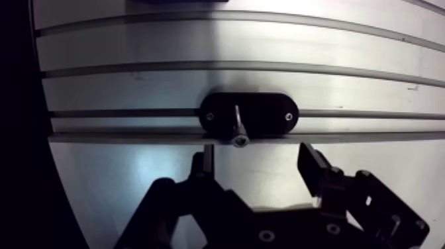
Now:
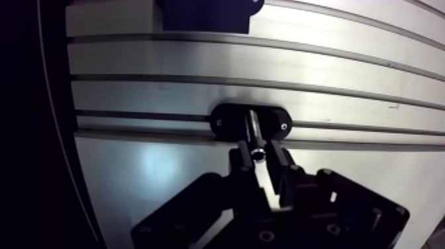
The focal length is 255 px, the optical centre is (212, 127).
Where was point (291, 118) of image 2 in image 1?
[296, 106]
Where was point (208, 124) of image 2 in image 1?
[197, 119]
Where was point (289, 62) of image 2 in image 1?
[290, 38]
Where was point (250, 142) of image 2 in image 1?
moved
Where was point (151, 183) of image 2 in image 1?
[138, 192]
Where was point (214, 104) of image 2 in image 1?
[203, 95]
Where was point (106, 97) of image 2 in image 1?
[80, 95]
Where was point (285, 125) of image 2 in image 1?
[290, 115]
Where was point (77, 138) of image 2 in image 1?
[51, 143]
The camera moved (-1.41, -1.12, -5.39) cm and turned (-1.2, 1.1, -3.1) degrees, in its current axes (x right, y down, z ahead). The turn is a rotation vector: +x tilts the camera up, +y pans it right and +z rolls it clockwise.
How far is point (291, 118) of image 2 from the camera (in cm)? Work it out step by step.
Same point in image 1: (296, 106)
Lens distortion: small
With the camera's turn undone = (296, 106) rotated by (1.2, -1.1, 3.1) degrees = (292, 105)
Disparity in y = 105 − 118 = -13 px
Pixels from centre = 105 − 127 = -22 px
Depth = (focal length × move down − pixels from centre × move ahead) ÷ disparity = (255 × (-1.12) − (-22) × (-5.39)) ÷ (-13) = (-285.6 − 118.58) ÷ (-13) = -404.18 ÷ (-13) = 31.1 cm
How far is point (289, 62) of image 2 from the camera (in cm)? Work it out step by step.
Same point in image 1: (290, 38)
Lens distortion: too large to triangulate
Depth ≈ 28.6 cm
